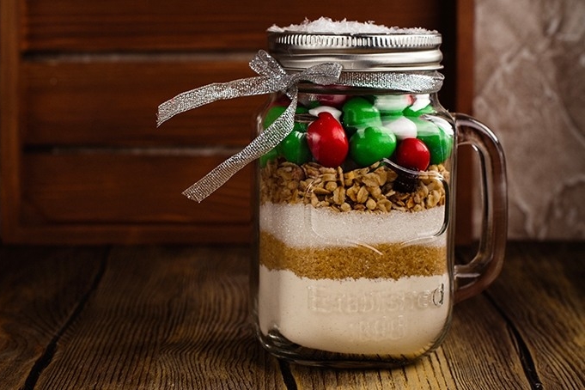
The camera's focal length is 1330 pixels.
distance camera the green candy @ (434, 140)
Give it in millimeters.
roughly 543mm
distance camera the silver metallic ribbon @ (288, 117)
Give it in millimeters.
roughly 537mm
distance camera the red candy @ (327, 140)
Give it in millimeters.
roughly 526mm
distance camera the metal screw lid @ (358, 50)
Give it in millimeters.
roughly 532mm
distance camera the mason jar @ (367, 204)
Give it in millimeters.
roughly 536mm
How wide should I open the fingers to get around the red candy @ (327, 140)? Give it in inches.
roughly 0.6in
